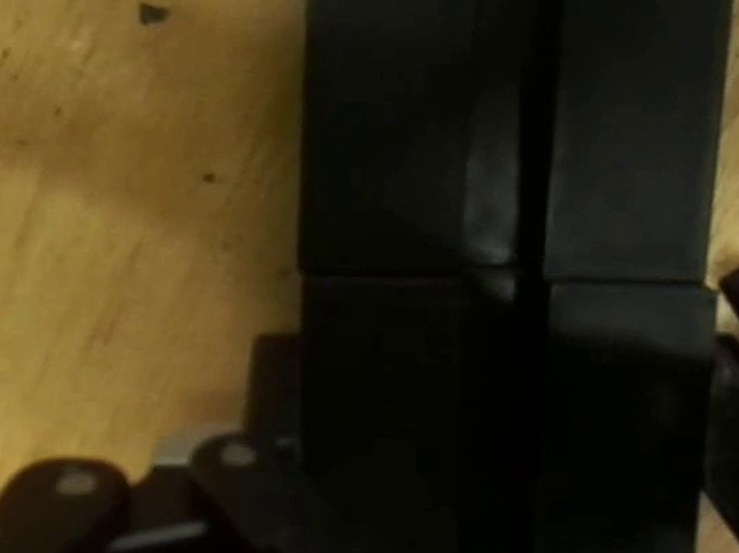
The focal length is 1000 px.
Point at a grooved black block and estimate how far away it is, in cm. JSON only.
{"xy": [630, 330], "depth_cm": 14.1}
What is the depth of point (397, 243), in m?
0.141
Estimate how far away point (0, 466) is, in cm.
17.2
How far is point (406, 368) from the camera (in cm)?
14.0
